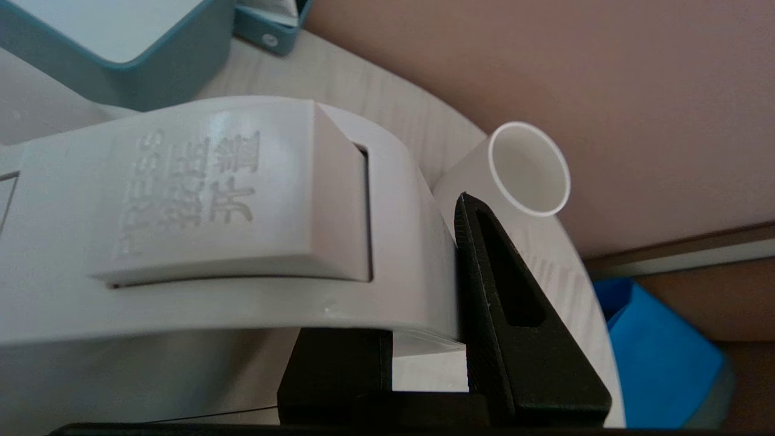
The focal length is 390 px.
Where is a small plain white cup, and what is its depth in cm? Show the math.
Position in the image: (512, 173)
Endpoints: (437, 183), (566, 163)
Size in the image = √((566 - 437)² + (183 - 163)²) = 131 px
Physical size ≈ 10.7 cm
Distance from the camera = focal length · physical size / size in the image = 390 · 10.7 / 131 = 31.9 cm
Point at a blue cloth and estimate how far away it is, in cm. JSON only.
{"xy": [668, 359], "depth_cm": 65.5}
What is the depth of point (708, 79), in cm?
34.4
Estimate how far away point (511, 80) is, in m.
0.393
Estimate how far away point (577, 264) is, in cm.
41.4
